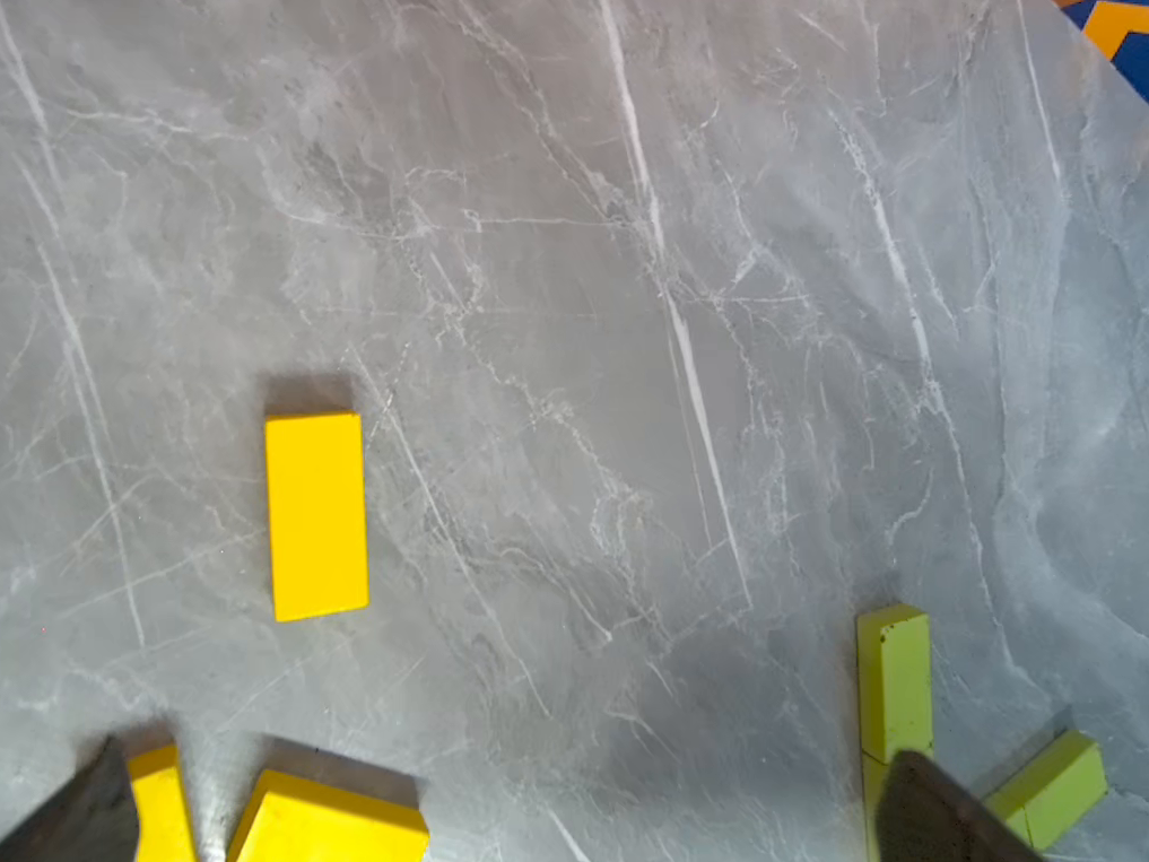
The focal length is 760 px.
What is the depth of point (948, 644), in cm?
37.4
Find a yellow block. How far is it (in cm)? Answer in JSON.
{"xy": [314, 450], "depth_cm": 24.2}
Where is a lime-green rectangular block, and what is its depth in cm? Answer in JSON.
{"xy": [894, 628], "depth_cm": 34.0}
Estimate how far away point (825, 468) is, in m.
0.34
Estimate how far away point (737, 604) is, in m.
0.32
